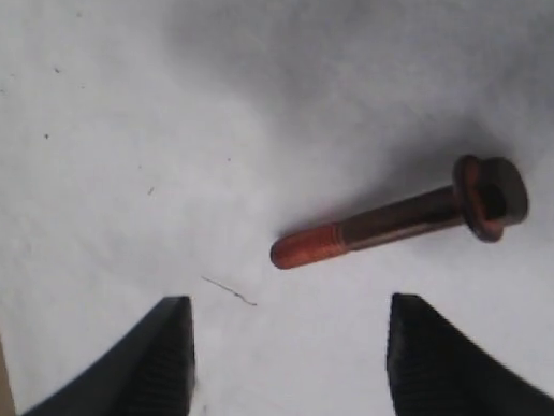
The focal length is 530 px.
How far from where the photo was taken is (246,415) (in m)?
0.229

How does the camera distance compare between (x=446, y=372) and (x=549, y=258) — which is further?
(x=549, y=258)

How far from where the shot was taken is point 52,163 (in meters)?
0.195

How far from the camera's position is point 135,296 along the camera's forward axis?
217mm

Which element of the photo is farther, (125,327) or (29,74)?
(125,327)

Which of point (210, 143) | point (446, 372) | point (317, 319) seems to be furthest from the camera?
point (317, 319)

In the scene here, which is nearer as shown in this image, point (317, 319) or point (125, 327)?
point (317, 319)

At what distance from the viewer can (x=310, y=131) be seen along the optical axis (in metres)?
0.143

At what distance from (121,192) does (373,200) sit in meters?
0.091

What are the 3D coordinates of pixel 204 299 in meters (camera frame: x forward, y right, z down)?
(0.200, -0.027, 0.034)

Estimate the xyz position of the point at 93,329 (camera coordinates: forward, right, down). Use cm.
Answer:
(24.3, -8.3, 5.5)

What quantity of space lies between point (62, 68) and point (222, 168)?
61 mm

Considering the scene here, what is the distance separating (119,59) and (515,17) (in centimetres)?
10.7

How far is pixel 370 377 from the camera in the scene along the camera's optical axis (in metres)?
0.185

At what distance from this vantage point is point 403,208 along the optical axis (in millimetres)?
135

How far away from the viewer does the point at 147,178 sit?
0.179 meters

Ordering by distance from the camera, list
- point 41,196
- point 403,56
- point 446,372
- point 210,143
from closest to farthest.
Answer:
point 446,372 < point 403,56 < point 210,143 < point 41,196

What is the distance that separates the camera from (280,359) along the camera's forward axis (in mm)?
200

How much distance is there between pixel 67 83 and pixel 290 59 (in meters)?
0.080

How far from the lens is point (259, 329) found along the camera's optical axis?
0.196 meters

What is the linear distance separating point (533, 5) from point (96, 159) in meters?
0.140

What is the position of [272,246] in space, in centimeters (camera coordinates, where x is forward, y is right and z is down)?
(17.0, -0.2, 1.2)

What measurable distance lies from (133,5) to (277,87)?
4.6 centimetres
